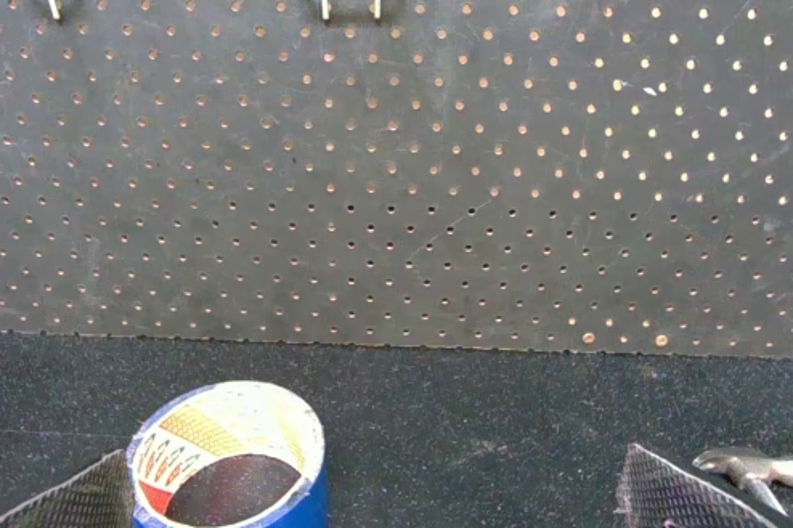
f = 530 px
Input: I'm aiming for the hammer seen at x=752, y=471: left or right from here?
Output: right
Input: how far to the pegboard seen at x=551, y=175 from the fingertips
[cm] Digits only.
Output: 26.5
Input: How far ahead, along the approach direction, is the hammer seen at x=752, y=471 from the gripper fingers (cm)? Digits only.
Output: 12.5
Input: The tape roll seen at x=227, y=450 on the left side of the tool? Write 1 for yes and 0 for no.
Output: 1
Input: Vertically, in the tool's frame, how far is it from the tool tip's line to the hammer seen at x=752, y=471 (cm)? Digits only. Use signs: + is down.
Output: 13.5
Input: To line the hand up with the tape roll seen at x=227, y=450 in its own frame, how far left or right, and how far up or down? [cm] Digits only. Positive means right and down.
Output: [-8.5, 14.0]
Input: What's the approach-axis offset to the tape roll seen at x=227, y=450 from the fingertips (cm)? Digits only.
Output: 14.0
